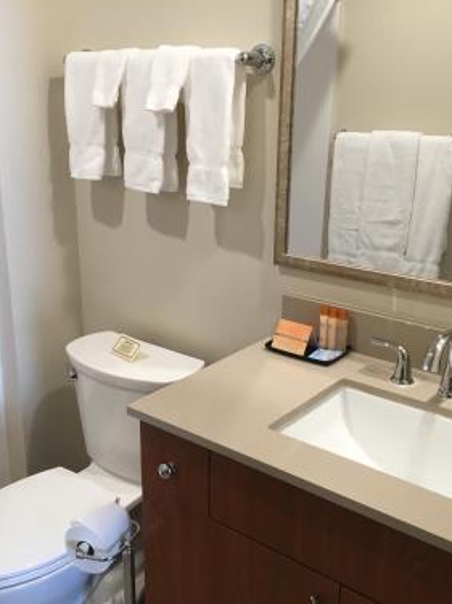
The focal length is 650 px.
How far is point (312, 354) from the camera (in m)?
1.579
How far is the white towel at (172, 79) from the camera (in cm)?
163.0
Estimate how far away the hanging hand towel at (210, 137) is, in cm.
160.0
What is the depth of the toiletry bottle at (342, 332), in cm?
158.1
